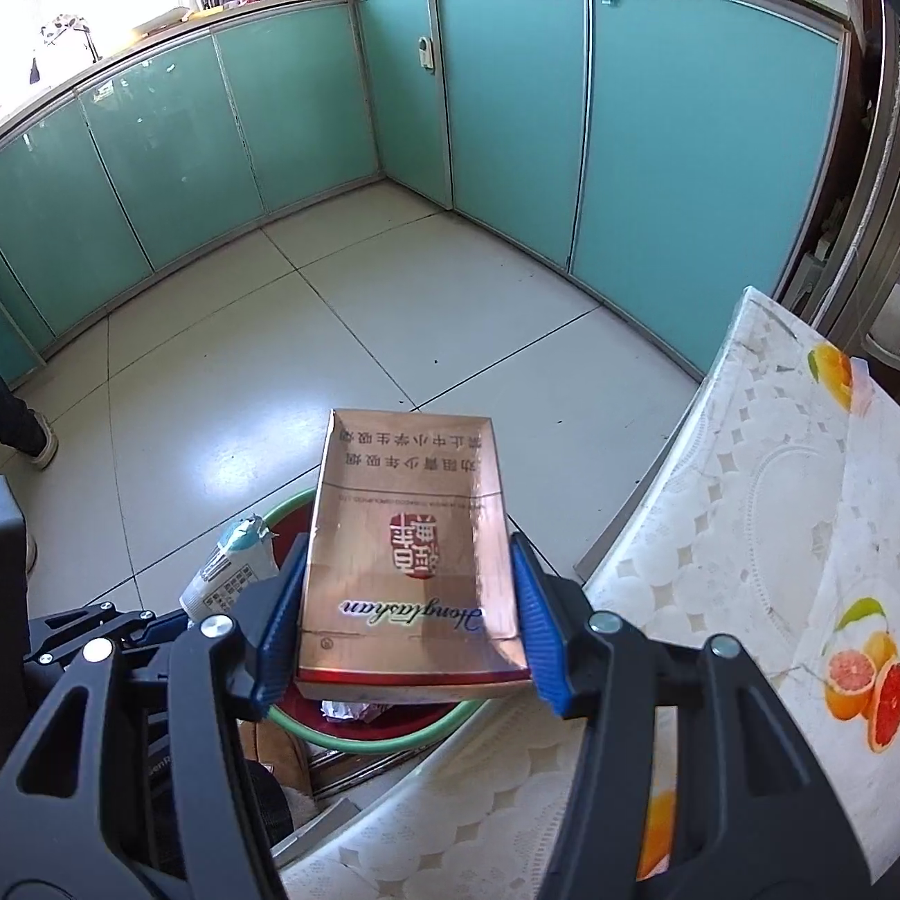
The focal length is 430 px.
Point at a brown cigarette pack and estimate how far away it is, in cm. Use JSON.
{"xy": [409, 595], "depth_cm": 10.0}
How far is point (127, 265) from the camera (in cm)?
101.7
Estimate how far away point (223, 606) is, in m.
0.17
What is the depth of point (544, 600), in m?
0.09
